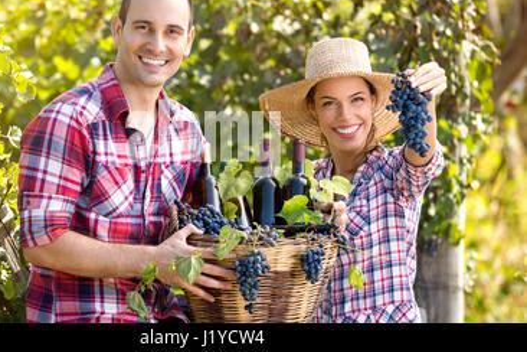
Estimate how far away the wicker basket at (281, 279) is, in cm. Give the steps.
Edges: (188, 241), (337, 245)
Physical span ≈ 29.0 cm
Span in pixels = sqrt((337 - 188)^2 + (245 - 241)^2) = 149 px
Focal length ≈ 2150 px
Distance = focal length * physical span / span in pixels = 2150 * 29.0 / 149 = 418.5 cm
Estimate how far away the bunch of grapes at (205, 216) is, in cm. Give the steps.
Edges: (176, 215), (230, 223)
Physical span ≈ 10.7 cm
Span in pixels = sqrt((230 - 176)^2 + (223 - 215)^2) = 55 px
Distance = focal length * physical span / span in pixels = 2150 * 10.7 / 55 = 418.3 cm
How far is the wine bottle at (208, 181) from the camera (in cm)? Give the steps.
Edges: (207, 142), (212, 208)
Physical span ≈ 13.7 cm
Span in pixels = sqrt((212 - 207)^2 + (208 - 142)^2) = 66 px
Distance = focal length * physical span / span in pixels = 2150 * 13.7 / 66 = 446.3 cm
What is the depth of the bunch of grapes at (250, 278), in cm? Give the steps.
Edges: (238, 257), (253, 313)
Physical span ≈ 11.0 cm
Span in pixels = sqrt((253 - 238)^2 + (313 - 257)^2) = 58 px
Distance = focal length * physical span / span in pixels = 2150 * 11.0 / 58 = 407.8 cm
